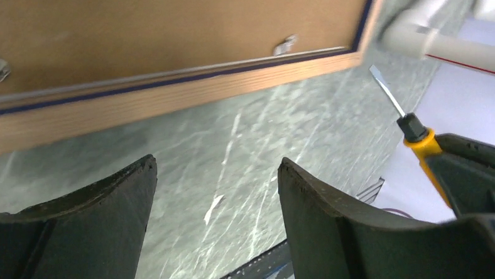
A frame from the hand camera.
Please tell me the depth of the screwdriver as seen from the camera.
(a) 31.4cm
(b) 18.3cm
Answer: (b) 18.3cm
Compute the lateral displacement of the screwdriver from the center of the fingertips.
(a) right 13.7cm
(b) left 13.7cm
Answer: (a) right 13.7cm
